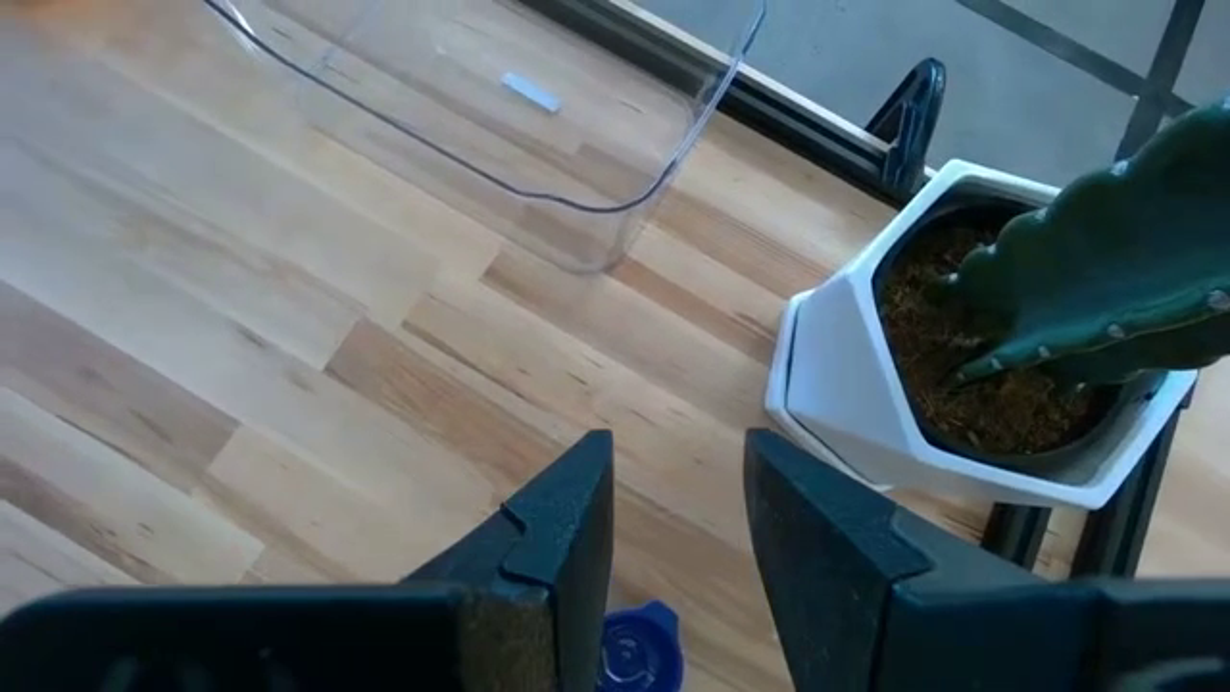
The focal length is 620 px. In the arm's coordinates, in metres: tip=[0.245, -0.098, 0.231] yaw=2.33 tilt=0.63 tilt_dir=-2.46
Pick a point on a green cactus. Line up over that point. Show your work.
Green cactus: at (1096, 289)
Going straight down, the gripper lands at: (619, 499)
Offset right in the picture ≈ 0.129 m
Offset up in the picture ≈ 0.053 m
Picture right, in the arm's axes = (cos(yaw), sin(yaw)) = (cos(2.33), sin(2.33)) = (-0.688, 0.725)
Picture up, in the arm's axes = (-sin(yaw), cos(yaw)) = (-0.725, -0.688)
Move = offset right * picture right + offset up * picture up = 0.129 * (-0.688, 0.725) + 0.053 * (-0.725, -0.688) = (-0.127, 0.057) m
Goal = tip + move = (0.245, -0.098) + (-0.127, 0.057) = (0.118, -0.041) m
Length of the move = sqrt((-0.127)^2 + 0.057^2) = 0.139 m
Lined up already (within 0.02 m)? 0.139 >= 0.02, so no
